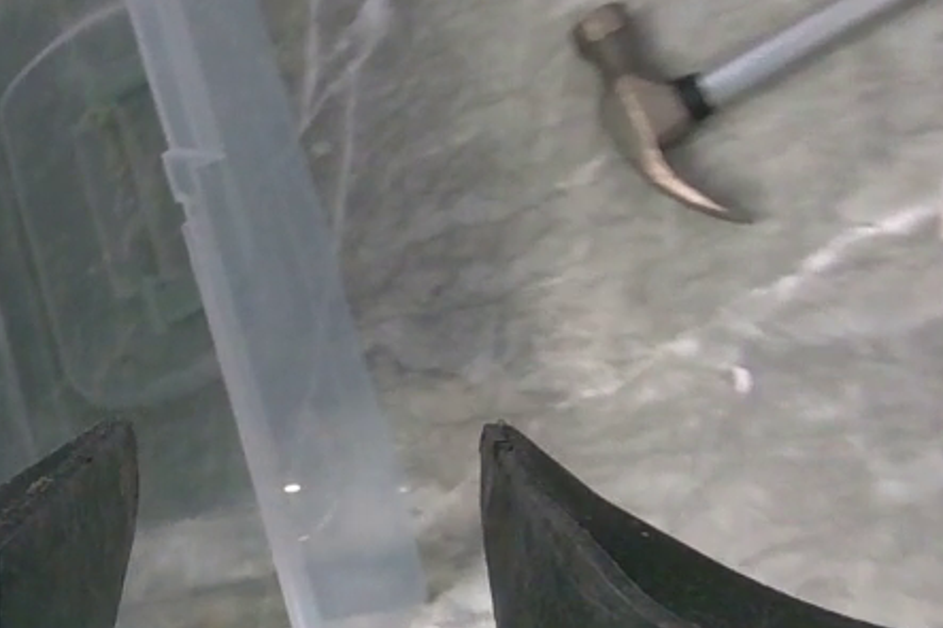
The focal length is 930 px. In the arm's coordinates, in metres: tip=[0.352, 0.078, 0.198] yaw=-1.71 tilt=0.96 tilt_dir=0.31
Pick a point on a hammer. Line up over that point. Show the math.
Hammer: at (805, 30)
Where the gripper would land: (625, 359)
Offset right in the image: about 0.055 m
Offset up in the image: about 0.101 m
Image right, in the arm's axes = (cos(yaw), sin(yaw)) = (cos(-1.71), sin(-1.71)) = (-0.139, -0.990)
Image up, in the arm's axes = (-sin(yaw), cos(yaw)) = (0.990, -0.139)
Move = offset right * image right + offset up * image up = 0.055 * (-0.139, -0.990) + 0.101 * (0.990, -0.139) = (0.092, -0.068) m
Target = tip + move = (0.352, 0.078) + (0.092, -0.068) = (0.444, 0.010) m
Length of the move = sqrt(0.092^2 + (-0.068)^2) = 0.114 m
Lined up before the move (within 0.02 m)? 0.114 >= 0.02, so no
